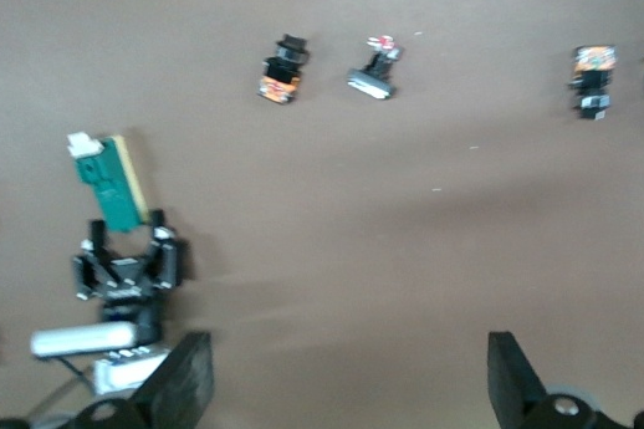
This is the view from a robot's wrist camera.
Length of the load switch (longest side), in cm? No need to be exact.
13 centimeters.
